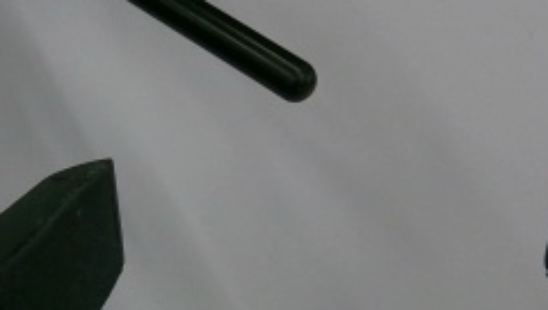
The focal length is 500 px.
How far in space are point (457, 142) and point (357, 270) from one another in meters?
0.102

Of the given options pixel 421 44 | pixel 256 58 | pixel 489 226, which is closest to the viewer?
pixel 256 58

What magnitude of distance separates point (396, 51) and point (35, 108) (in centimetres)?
20.0

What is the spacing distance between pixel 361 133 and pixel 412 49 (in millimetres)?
76

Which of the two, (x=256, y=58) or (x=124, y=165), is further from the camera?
(x=124, y=165)

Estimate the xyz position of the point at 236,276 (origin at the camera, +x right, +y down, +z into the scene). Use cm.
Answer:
(-1.6, 5.3, 21.5)

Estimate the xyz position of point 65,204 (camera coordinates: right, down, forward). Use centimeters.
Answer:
(-3.1, 0.7, 7.6)

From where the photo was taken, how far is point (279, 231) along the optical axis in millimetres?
229

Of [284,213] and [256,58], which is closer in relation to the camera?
[256,58]

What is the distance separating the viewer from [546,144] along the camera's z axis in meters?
0.294

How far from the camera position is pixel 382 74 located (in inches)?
11.33

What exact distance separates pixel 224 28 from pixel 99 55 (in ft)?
0.445

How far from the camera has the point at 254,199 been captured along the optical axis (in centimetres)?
23.4

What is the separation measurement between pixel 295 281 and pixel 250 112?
0.287 feet

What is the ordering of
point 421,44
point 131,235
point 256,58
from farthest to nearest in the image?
point 421,44
point 131,235
point 256,58

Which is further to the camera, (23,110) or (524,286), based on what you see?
(524,286)

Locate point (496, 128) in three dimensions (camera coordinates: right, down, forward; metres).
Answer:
(0.133, -0.016, 0.291)

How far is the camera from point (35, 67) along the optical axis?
237 millimetres

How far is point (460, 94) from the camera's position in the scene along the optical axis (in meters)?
0.295

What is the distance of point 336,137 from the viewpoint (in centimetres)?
26.0

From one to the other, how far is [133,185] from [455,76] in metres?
0.201

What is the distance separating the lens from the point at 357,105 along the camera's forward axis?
0.273 m

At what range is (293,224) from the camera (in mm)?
232
